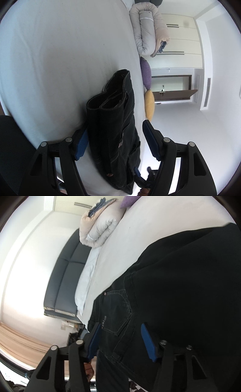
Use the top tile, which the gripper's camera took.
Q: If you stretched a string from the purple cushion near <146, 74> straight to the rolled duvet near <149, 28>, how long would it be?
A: 2.1 ft.
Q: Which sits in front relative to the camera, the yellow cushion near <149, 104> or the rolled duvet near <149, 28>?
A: The rolled duvet.
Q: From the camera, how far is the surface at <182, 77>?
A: 9.5 ft.
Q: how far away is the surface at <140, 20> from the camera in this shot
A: 2.7 ft.
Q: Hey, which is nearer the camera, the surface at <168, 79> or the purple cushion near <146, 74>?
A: The purple cushion near <146, 74>.
